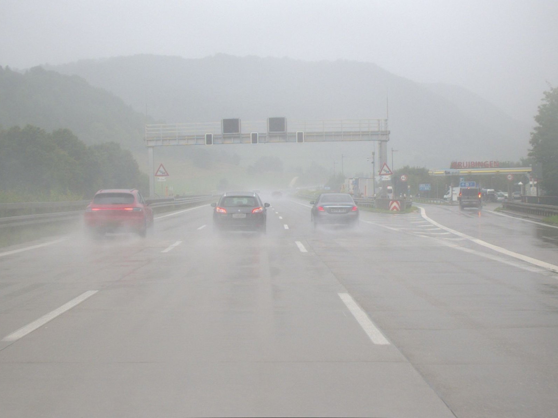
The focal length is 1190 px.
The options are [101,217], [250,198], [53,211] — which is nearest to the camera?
[101,217]

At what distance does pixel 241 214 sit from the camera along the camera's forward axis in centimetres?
3817

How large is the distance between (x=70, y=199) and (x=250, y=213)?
1653cm

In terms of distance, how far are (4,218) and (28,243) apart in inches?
52.0

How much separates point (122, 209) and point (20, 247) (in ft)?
12.1

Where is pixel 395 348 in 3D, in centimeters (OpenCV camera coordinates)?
(117, 140, 1204)

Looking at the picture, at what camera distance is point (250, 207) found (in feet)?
125

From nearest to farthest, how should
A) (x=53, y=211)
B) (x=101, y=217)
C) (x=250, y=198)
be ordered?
(x=101, y=217) < (x=250, y=198) < (x=53, y=211)

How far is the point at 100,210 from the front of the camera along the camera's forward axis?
119 feet

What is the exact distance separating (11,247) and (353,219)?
17.9 metres

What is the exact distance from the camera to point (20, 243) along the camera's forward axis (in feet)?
112

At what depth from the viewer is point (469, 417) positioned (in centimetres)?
830

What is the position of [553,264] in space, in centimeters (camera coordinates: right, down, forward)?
(577, 116, 2509)

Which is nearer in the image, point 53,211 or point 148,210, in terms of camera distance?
point 148,210

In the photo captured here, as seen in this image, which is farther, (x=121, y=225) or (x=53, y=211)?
(x=53, y=211)

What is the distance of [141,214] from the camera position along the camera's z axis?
36.2 m

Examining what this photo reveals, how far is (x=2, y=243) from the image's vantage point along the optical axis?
32833 mm

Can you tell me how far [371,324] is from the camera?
564 inches

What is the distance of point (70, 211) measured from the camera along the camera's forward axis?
1861 inches

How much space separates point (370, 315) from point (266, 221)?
23047mm

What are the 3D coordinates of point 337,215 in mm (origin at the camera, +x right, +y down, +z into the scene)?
(2321, 261, 47398)

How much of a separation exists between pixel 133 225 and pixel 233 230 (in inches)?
146

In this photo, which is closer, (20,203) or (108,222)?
(108,222)
